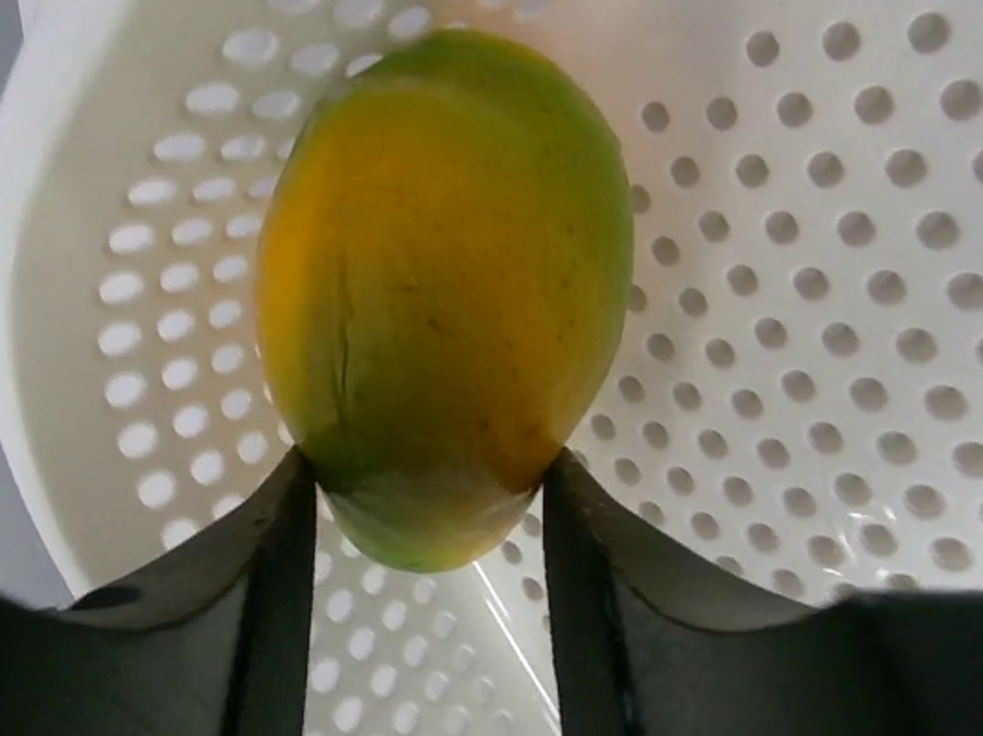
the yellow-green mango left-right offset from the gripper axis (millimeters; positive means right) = 3
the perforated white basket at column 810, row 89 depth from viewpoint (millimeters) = 128
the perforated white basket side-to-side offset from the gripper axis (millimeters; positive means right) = 69
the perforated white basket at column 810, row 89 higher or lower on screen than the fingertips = higher
